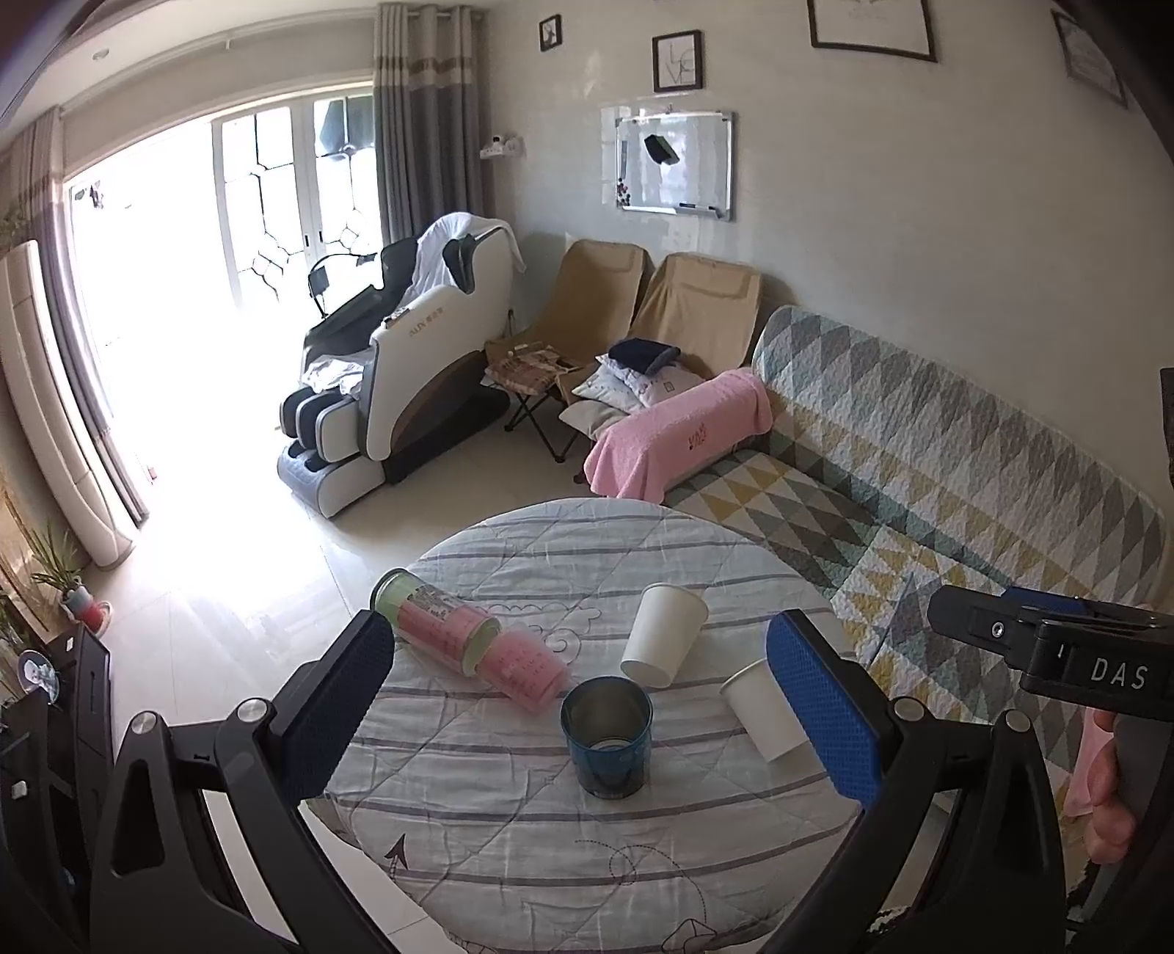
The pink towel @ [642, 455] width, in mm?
About 203 mm.

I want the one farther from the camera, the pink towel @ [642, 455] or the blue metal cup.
The pink towel.

